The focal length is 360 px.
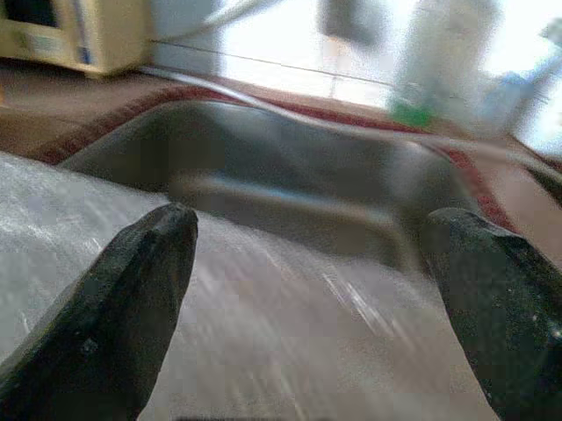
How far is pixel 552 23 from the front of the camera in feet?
1.263

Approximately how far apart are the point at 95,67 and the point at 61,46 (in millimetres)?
40

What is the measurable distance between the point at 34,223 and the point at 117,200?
3.9 cm

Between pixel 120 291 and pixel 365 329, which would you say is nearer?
pixel 120 291

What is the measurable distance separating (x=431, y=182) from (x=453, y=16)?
199 mm

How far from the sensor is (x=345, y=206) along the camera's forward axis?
527mm

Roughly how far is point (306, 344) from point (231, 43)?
50.1 centimetres

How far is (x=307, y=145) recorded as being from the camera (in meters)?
0.495

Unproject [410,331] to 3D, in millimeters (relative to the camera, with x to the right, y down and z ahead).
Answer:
(57, 55, 151)

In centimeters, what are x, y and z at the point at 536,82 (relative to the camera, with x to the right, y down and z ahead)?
(32.5, -15.4, 44.0)

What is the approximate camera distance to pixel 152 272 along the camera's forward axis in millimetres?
71

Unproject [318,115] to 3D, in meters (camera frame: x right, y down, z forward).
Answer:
(0.053, -0.121, 0.480)

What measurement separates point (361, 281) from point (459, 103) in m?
0.416

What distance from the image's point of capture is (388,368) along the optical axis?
0.133m

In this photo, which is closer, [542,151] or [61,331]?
[61,331]

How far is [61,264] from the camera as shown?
6.09 inches

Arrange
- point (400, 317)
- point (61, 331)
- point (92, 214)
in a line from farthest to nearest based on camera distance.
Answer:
point (92, 214)
point (400, 317)
point (61, 331)

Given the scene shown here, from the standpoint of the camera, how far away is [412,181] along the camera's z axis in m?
0.472

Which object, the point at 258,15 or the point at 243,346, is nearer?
the point at 243,346

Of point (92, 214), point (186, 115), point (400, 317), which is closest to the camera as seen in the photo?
point (400, 317)

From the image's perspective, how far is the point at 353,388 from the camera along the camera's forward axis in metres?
0.125

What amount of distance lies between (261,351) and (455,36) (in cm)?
45.7

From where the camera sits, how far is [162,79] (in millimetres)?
509
